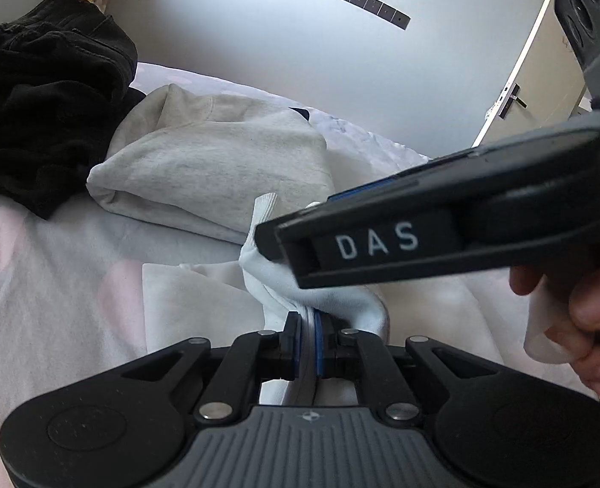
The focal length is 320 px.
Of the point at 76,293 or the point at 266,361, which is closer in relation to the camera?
the point at 266,361

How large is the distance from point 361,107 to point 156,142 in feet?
5.538

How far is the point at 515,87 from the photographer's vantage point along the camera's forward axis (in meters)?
1.497

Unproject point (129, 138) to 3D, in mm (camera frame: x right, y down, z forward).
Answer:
(-166, -101, 264)

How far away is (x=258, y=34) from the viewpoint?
1.413 m

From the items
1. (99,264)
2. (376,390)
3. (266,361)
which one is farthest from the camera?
(99,264)

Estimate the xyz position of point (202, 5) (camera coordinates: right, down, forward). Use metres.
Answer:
(-0.525, -1.251, 1.269)

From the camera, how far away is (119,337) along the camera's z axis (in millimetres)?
176

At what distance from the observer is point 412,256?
0.237 feet

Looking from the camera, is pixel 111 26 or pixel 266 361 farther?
pixel 111 26

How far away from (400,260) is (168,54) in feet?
6.080

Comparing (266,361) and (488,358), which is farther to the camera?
(488,358)

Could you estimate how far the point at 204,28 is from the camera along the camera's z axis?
1.351m

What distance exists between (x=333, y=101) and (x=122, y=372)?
183.2 centimetres

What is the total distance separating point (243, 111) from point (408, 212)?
16.54 inches

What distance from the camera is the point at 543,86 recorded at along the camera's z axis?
4.852 feet

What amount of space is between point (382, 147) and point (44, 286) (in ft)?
2.900

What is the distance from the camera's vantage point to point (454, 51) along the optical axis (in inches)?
58.41

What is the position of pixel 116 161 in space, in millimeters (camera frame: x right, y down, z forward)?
(-151, -68, 223)

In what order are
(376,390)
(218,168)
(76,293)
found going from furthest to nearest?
1. (218,168)
2. (76,293)
3. (376,390)

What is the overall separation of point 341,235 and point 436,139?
2.068 m

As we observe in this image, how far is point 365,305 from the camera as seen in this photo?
129 mm

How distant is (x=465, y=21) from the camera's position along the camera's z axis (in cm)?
135.3
